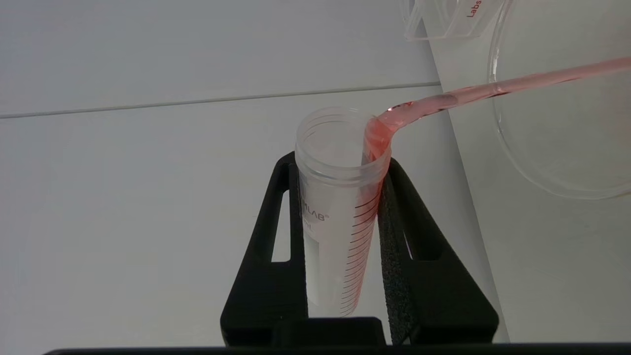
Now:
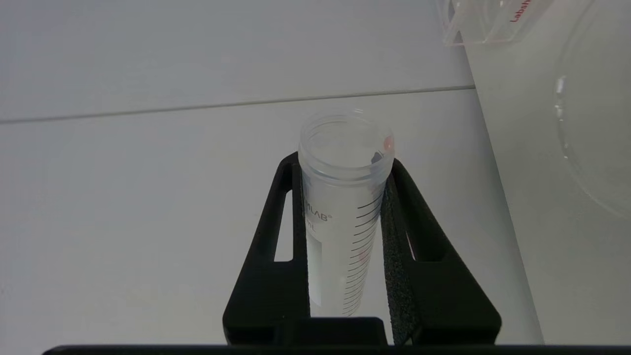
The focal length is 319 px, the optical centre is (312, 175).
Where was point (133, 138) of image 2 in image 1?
[96, 135]
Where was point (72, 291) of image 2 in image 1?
[28, 295]
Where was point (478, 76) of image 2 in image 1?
[444, 72]
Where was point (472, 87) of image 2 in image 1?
[438, 83]
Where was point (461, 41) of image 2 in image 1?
[425, 36]
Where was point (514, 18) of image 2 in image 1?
[471, 13]
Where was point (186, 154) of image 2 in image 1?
[151, 151]
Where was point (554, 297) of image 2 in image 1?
[515, 285]
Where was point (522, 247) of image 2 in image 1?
[486, 238]
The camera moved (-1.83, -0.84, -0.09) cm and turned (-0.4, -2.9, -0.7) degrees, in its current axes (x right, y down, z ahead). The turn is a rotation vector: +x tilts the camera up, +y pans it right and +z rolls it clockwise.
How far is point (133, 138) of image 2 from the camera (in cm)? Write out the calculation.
Same point in image 1: (96, 135)
Lens distortion: small
Corrected for the turn = (96, 135) rotated by (0.4, 2.9, 0.7) degrees = (119, 132)
Parallax in x = 119 - 133 = -14 px
Pixels from centre = 119 - 312 = -193 px
Depth = (focal length × move right - pixels from centre × move ahead) / parallax = (319 × (-1.83) - (-193) × (-0.09)) / (-14) = (-583.77 - 17.37) / (-14) = -601.14 / (-14) = 42.9 cm
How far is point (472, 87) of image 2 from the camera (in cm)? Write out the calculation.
Same point in image 1: (438, 83)
Lens distortion: small
Corrected for the turn = (438, 83) rotated by (0.4, 2.9, 0.7) degrees = (459, 80)
Parallax in x = 459 - 472 = -13 px
Pixels from centre = 459 - 312 = 147 px
Depth = (focal length × move right - pixels from centre × move ahead) / parallax = (319 × (-1.83) - 147 × (-0.09)) / (-13) = (-583.77 - (-13.23)) / (-13) = -570.54 / (-13) = 43.9 cm
